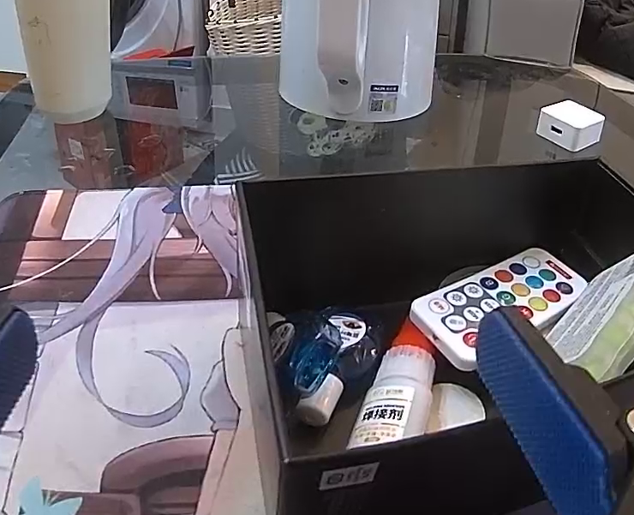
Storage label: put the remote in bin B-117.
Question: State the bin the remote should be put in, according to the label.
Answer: The remote should go in bin B-117.

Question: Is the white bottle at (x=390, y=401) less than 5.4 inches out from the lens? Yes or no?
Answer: No

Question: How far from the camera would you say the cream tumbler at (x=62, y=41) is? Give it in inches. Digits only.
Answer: 13.6

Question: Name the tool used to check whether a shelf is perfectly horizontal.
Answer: A spirit level

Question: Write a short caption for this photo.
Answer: A gripper reaches over an open box of small items on a glass table.

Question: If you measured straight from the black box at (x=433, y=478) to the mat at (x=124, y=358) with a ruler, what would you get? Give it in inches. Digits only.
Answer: 5.6

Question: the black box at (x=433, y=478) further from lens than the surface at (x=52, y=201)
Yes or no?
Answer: No

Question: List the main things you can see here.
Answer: There is a black box, a remote control, a small bottle with a red top, a blue item, a white kettle, a cream tumbler, a small white cube, a wicker basket and an illustrated mat.

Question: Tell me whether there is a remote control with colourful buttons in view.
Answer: Yes, a white remote with colourful buttons is in view.

